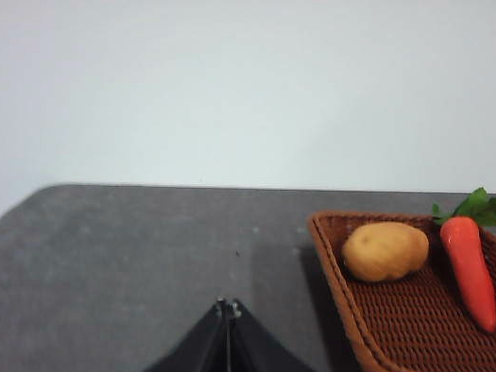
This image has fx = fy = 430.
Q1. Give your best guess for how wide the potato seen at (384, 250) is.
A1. 2.4 inches

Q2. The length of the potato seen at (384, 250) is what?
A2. 3.5 inches

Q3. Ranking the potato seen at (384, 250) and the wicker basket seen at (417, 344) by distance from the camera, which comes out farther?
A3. the potato

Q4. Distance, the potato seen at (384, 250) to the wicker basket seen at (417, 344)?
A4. 3.9 inches

